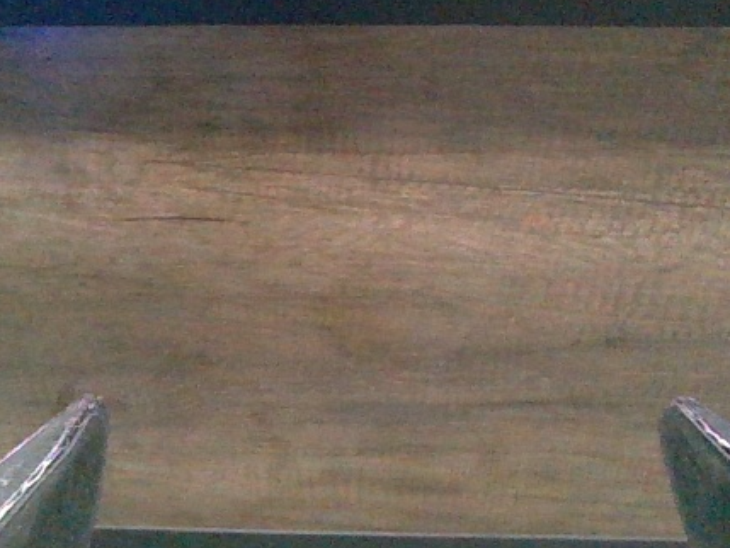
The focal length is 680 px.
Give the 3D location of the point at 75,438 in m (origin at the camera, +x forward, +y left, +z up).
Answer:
(0.086, 0.038, -0.022)

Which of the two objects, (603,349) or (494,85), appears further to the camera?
(603,349)

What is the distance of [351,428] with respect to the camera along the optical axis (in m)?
0.46

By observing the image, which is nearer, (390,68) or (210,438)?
(390,68)

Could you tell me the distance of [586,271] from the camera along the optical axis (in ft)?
1.30

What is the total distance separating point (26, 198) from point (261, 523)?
301mm

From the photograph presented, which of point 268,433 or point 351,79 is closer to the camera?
point 351,79

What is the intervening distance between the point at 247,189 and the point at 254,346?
10.7 cm

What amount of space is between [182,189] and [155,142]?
0.096ft

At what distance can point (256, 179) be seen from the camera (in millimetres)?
362

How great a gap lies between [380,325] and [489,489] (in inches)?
6.58

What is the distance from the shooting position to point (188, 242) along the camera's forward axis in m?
0.38

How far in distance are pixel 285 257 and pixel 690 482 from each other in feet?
1.00

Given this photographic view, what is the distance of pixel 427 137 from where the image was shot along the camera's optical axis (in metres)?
0.35

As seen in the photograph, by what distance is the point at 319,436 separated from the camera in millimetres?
464

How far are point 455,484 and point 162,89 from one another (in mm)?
334

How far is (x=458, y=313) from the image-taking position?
16.18 inches

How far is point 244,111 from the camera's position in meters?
0.34

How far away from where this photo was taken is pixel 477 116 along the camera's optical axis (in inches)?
13.70

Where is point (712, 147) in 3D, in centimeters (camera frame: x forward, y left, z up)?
(35.8, -17.9, 6.5)

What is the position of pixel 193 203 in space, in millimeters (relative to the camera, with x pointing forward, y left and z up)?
(368, 95, 39)
